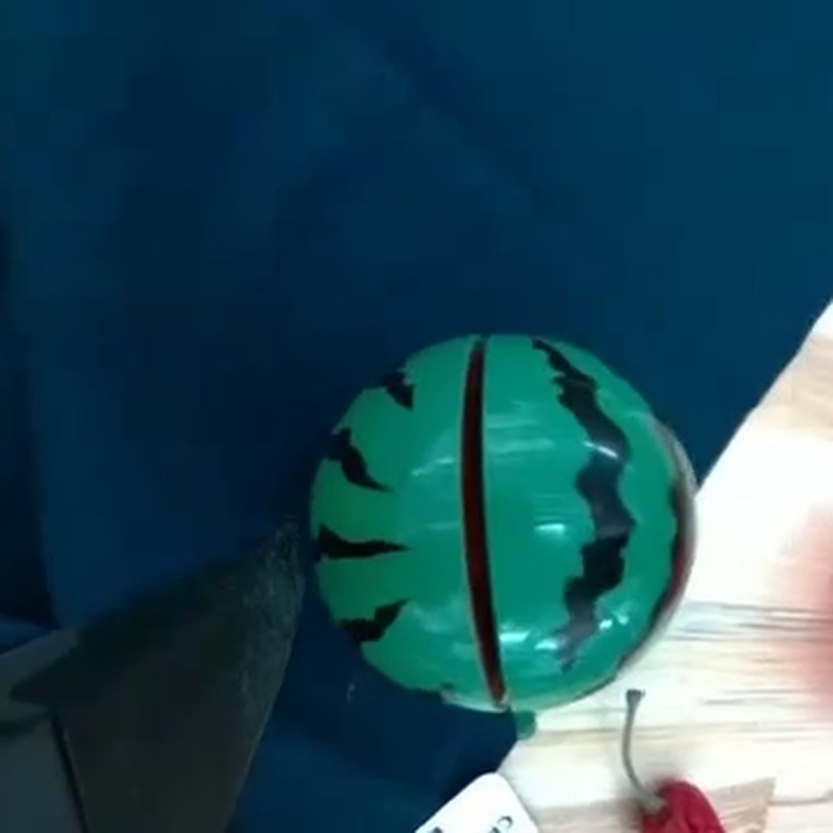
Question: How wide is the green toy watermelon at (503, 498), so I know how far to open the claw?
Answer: Approx. 0.056 metres.

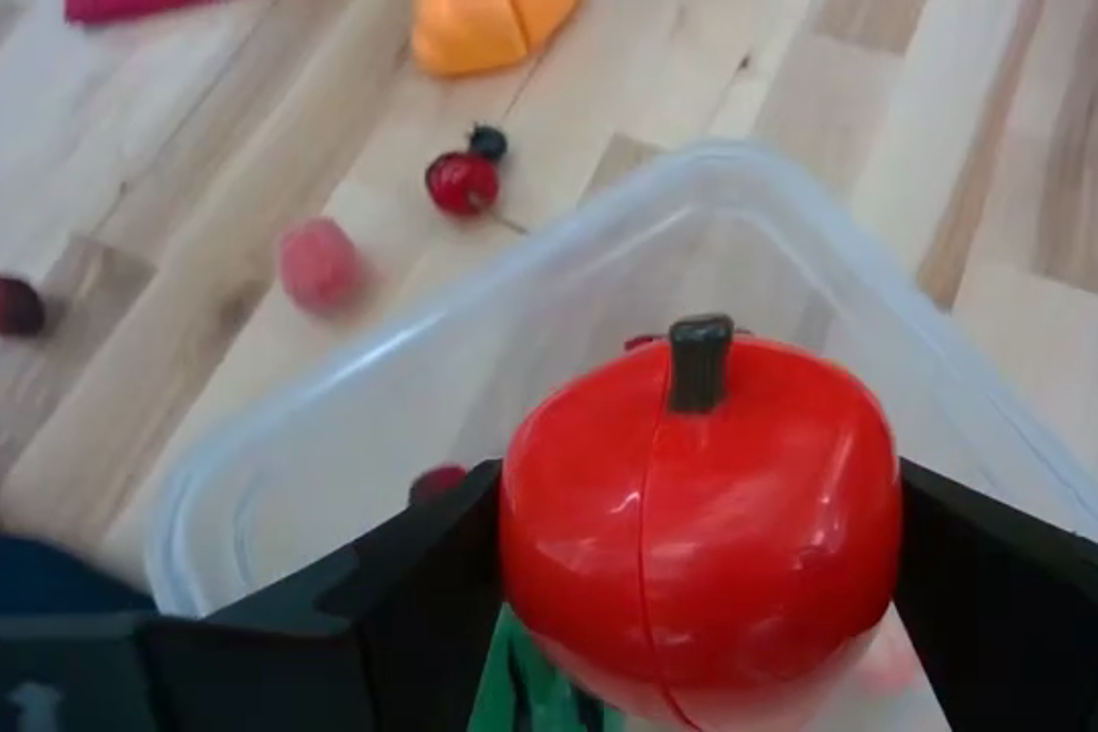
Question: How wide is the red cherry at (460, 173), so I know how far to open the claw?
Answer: Approx. 0.024 metres.

